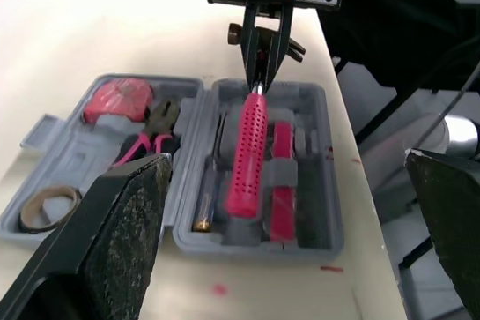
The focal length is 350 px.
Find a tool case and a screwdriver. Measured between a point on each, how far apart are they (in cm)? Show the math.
Tool case: at (78, 150), depth ≈ 30.2 cm
Screwdriver: at (243, 204), depth ≈ 22.7 cm
Gap in the image plane ≈ 15.2 cm
Depth gap = 30.2 − 22.7 = 7.5 cm
Distance = √(gap in the image plane² + depth gap²) = √(15.2² + 7.5²) = 16.9 cm
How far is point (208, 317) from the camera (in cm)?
21.5
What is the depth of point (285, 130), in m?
0.312
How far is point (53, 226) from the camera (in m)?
0.243
